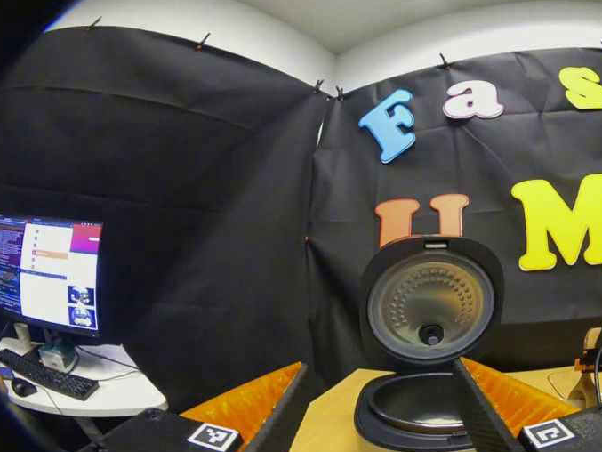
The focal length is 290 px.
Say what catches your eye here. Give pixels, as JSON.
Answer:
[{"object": "separate white desk", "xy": [112, 395]}]

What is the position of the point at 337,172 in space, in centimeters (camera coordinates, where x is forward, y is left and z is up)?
(111.9, -14.0, 24.7)

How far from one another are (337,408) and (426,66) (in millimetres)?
1459

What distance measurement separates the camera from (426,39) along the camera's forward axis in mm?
1470

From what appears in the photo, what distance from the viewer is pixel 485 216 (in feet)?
2.24

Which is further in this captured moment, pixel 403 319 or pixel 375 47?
pixel 375 47

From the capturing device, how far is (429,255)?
1.129 feet

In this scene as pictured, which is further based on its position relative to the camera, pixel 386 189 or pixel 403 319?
pixel 386 189

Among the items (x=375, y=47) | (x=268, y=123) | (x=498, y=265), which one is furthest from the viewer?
(x=375, y=47)

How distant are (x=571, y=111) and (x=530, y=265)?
60.3 centimetres

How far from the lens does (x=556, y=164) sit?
1.763ft

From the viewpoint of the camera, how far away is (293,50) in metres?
1.83

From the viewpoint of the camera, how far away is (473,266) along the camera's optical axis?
326 mm

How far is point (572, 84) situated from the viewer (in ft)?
1.62

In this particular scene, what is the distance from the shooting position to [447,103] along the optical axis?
0.86m

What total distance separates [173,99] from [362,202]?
0.82 meters

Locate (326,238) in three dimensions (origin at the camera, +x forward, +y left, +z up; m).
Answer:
(1.027, -0.094, -0.050)

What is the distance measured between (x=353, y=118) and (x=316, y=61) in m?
1.25
